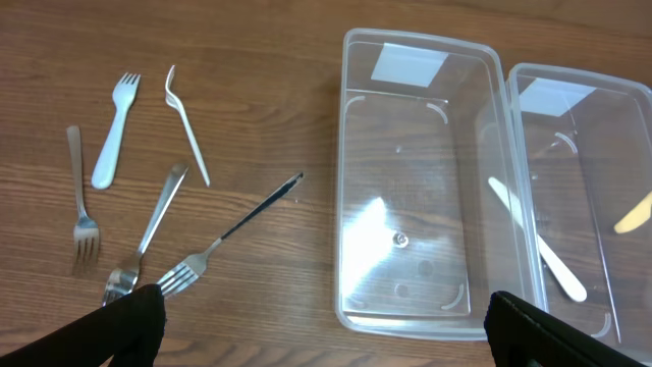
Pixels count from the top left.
> Would shifting the gripper slightly leftward, as seen by the camera, bring it nearer to the metal fork at pixel (188, 270)?
yes
> If air were blown at the metal fork at pixel (188, 270) from the outside inward toward the photo's middle, which way would the metal fork at pixel (188, 270) be pushed, right or left?
right
> Working leftmost-first in the camera view, which should be grasped before the other, the thin white plastic fork at pixel (173, 101) or the cream knife at pixel (568, 281)?
the thin white plastic fork
> If the robot grabbed at the view's centre and missed the cream knife at pixel (568, 281), on which side of the cream knife at pixel (568, 281) did that attempt land, right or left?
left
> Scanning the photo from top to bottom, do you reach the thin white plastic fork at pixel (173, 101) before the cream knife at pixel (568, 281)?
yes
> The thin white plastic fork at pixel (173, 101) would vanish from the frame earliest under a pan in which direction, right or left?
right
